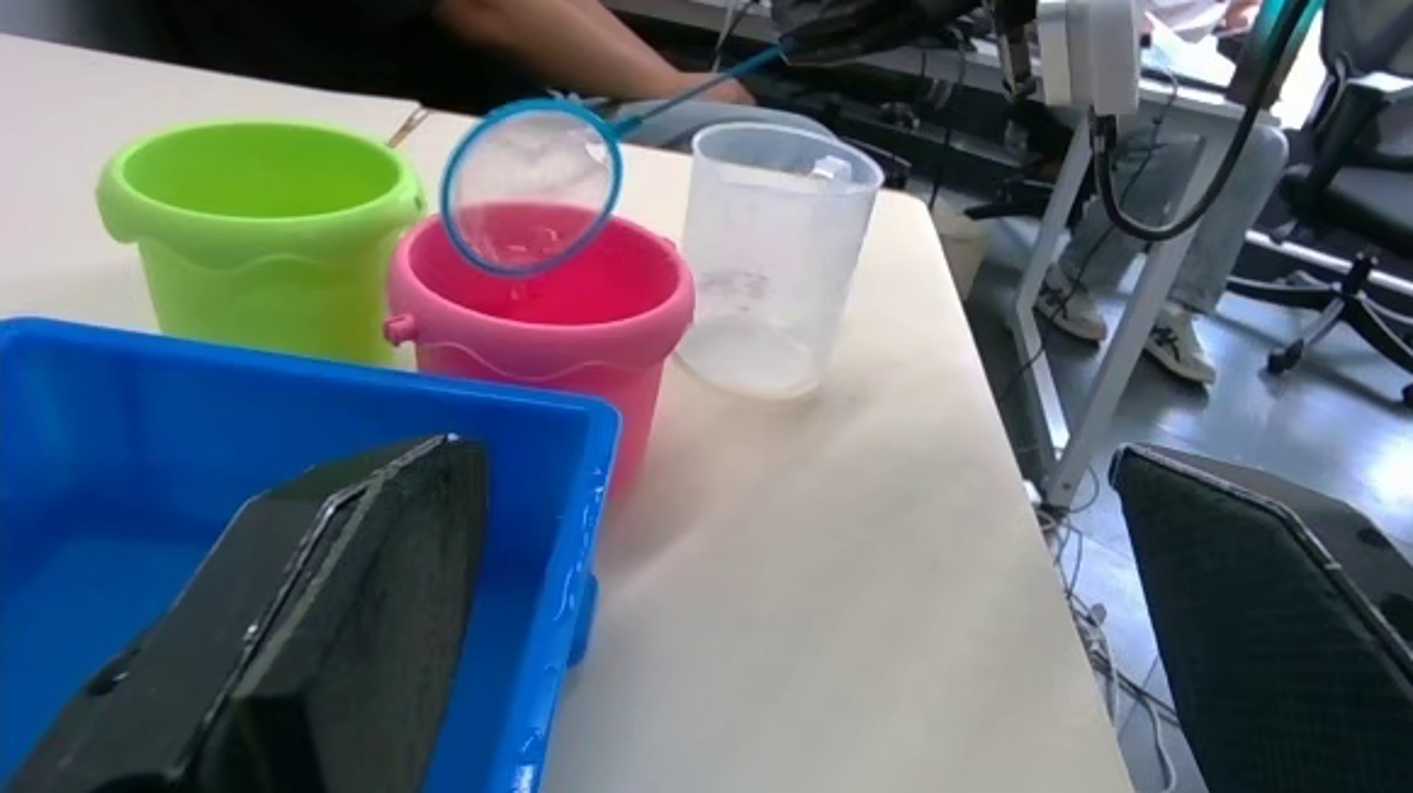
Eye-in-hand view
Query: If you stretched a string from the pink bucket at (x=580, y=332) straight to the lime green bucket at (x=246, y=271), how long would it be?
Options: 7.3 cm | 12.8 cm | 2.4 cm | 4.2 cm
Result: 12.8 cm
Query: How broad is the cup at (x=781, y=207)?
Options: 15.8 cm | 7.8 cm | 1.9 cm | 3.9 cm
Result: 7.8 cm
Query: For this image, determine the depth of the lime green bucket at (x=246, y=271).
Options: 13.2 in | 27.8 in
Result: 13.2 in
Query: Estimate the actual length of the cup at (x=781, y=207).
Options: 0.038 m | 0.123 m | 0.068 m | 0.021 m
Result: 0.123 m
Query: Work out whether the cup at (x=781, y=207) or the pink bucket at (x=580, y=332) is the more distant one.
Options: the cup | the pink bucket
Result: the cup
